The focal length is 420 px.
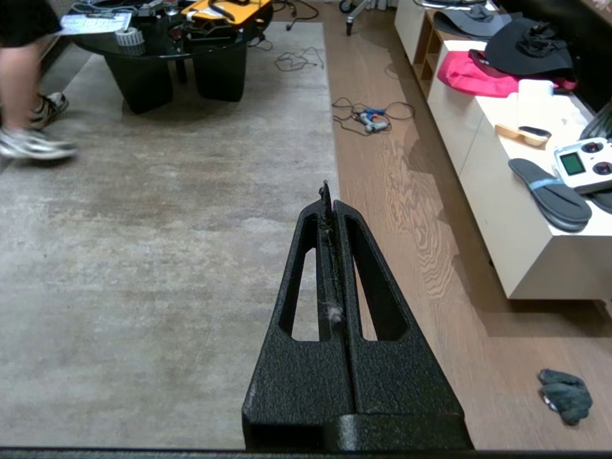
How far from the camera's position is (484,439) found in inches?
42.26

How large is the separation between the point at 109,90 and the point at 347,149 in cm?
132.9

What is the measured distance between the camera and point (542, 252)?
3.598ft

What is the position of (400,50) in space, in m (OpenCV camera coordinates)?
(0.599, -1.141, 2.643)

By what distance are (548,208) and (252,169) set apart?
1137 mm

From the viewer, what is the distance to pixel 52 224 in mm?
1518

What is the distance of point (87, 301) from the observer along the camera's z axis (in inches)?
51.31

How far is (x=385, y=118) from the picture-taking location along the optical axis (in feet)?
6.904

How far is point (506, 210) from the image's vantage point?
127.2 centimetres

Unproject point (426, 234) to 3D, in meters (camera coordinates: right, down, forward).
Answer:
(0.458, 0.021, 1.578)

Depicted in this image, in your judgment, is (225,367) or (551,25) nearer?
(225,367)

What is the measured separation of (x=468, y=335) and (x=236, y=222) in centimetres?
89.8

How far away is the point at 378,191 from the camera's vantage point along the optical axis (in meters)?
1.735

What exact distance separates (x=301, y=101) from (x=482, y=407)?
64.93 inches

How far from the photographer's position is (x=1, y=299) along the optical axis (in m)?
1.289

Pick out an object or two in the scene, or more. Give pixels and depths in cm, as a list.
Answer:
- cloth (567, 395): 111.3 cm

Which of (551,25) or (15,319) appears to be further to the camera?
(551,25)

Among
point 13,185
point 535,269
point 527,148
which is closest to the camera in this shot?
point 535,269
